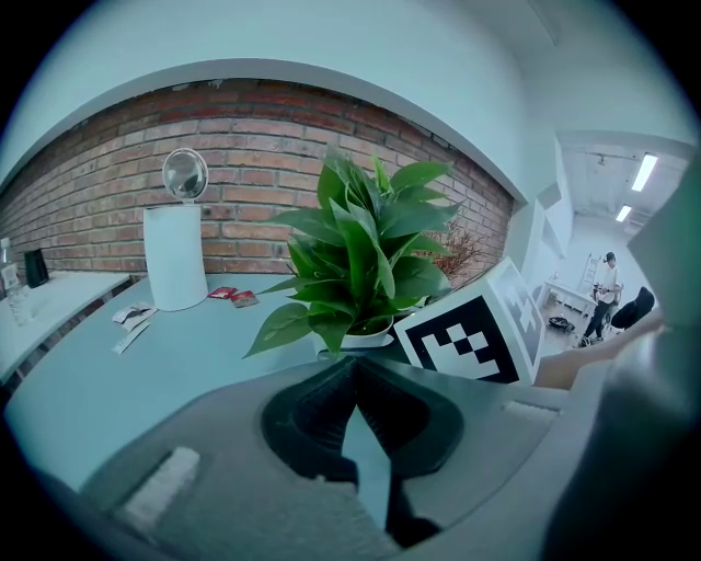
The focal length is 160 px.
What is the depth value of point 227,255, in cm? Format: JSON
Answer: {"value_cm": 46.6}
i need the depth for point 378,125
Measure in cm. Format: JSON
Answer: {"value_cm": 48.3}
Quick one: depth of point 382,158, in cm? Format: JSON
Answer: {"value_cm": 53.6}
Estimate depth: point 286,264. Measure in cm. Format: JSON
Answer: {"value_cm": 54.9}
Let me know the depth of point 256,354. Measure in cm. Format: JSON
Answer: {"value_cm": 21.5}
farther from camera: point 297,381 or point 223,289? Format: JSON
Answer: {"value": "point 223,289"}
